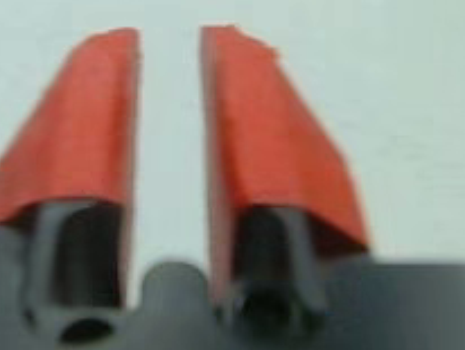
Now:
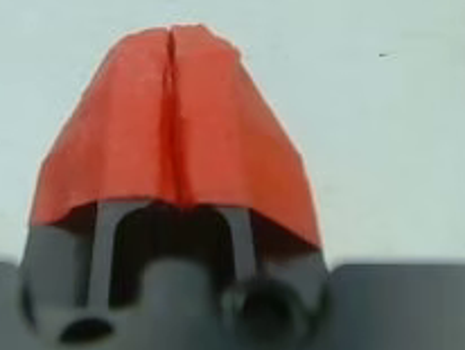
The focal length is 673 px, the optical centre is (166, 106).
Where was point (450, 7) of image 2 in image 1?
[393, 102]
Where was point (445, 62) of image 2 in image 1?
[383, 155]
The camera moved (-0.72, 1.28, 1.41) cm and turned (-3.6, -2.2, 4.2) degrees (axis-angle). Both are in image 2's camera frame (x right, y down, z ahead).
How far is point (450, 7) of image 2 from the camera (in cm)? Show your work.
In image 1: (393, 102)
Lens distortion: small
Without the rotation = (393, 102) rotated by (3.6, 2.2, -4.2) degrees = (420, 41)
Disparity in y = 41 - 7 = 34 px
Pixels from centre = 41 - 106 = -65 px
Depth = (focal length × move down - pixels from centre × move ahead) / disparity = (673 × 1.28 - (-65) × 1.41) / 34 = (861.44 - (-91.65)) / 34 = 953.09 / 34 = 28.0 cm
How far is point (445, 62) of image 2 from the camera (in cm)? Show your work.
In image 1: (383, 155)
Lens distortion: small
Without the rotation = (383, 155) rotated by (3.6, 2.2, -4.2) degrees = (413, 96)
Disparity in y = 96 - 62 = 34 px
Pixels from centre = 96 - 106 = -10 px
Depth = (focal length × move down - pixels from centre × move ahead) / disparity = (673 × 1.28 - (-10) × 1.41) / 34 = (861.44 - (-14.1)) / 34 = 875.54 / 34 = 25.8 cm
